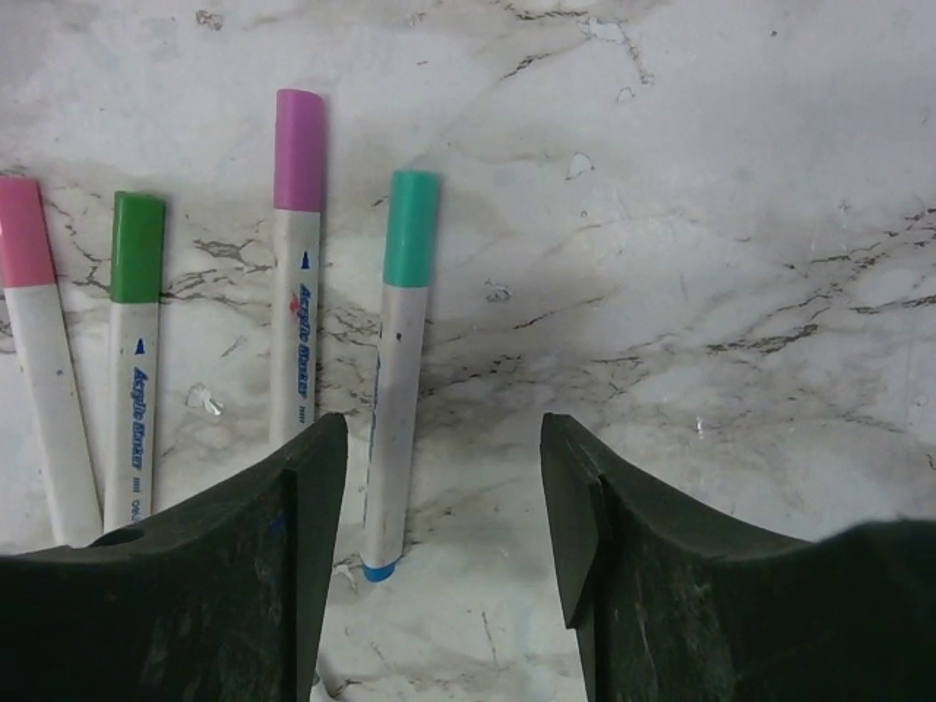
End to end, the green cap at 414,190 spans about 3.1 centimetres.
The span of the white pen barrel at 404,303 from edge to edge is 1.2 centimetres.
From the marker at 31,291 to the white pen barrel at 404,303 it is 10.9 centimetres.
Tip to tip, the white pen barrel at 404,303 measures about 8.5 centimetres.
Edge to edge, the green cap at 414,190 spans 1.2 centimetres.
